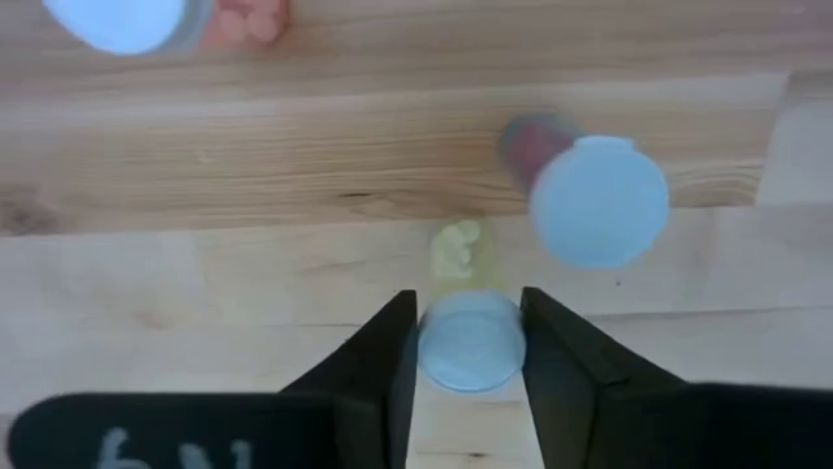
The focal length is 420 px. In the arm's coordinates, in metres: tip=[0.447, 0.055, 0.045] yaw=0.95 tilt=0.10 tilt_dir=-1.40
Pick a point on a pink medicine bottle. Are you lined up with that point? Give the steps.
Pink medicine bottle: pixel (122, 26)
Spot straight below the gripper: (459, 309)
Gap right in the picture ≈ -0.059 m
Gap up in the picture ≈ 0.066 m
Picture right, in the arm's axes = (cos(yaw), sin(yaw)) = (cos(0.95), sin(0.95)) = (0.582, 0.813)
Picture up, in the arm's axes = (-sin(yaw), cos(yaw)) = (-0.813, 0.582)
Move = gap right · picture right + gap up · picture up = -0.059 · (0.582, 0.813) + 0.066 · (-0.813, 0.582) = (-0.088, -0.010) m
Goal = tip + move = (0.447, 0.055) + (-0.088, -0.010) = (0.359, 0.045) m
Length of the move = √((-0.088)² + (-0.010)²) = 0.089 m
Lined up (within 0.02 m)? 0.089 ≥ 0.02, so no
